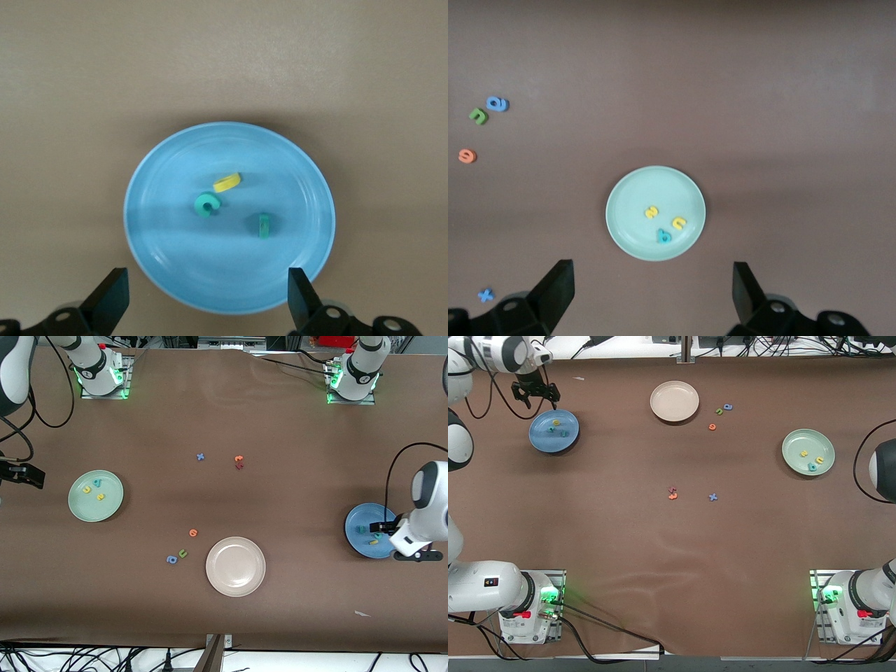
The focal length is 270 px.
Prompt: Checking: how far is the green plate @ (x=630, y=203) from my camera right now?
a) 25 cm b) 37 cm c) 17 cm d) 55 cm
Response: d

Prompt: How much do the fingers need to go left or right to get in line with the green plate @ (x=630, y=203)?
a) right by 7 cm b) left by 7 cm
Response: b

